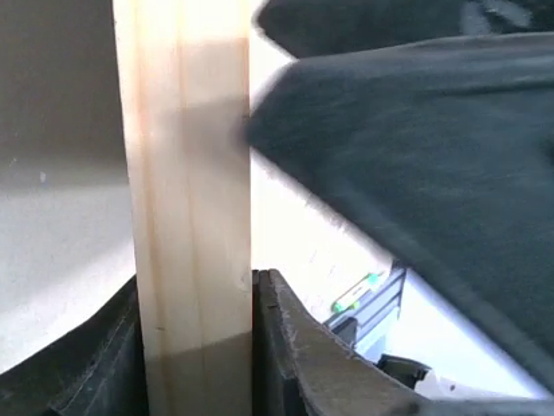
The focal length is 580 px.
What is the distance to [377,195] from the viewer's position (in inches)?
2.87

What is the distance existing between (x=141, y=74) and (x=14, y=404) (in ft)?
0.159

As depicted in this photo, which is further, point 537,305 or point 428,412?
point 537,305

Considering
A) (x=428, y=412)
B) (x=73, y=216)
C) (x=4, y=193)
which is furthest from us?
(x=73, y=216)

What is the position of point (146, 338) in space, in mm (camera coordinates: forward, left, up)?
(103, 23, -23)

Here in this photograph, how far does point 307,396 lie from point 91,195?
28.2 centimetres

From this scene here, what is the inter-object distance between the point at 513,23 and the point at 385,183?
3.37 inches

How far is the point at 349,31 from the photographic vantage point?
13.4 centimetres

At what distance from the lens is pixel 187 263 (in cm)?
9.8

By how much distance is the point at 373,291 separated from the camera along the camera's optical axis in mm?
824

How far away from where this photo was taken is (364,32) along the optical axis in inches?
5.30

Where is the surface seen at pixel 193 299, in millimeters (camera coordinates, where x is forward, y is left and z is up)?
(101, 15, -16)

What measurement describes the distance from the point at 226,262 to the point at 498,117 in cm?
5.1

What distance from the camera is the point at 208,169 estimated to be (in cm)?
9.3

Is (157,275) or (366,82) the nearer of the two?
(366,82)

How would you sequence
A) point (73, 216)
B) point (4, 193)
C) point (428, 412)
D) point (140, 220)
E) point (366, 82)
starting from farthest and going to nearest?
point (73, 216) → point (4, 193) → point (140, 220) → point (366, 82) → point (428, 412)

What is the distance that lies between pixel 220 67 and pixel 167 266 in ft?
0.114

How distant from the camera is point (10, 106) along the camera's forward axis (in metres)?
0.270

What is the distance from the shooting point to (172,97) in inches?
3.45

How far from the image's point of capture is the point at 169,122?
0.089m

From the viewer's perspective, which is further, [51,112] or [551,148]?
[51,112]

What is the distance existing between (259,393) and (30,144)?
22.3 centimetres

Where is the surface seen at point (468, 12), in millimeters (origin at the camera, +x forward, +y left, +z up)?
(134, -44, 45)
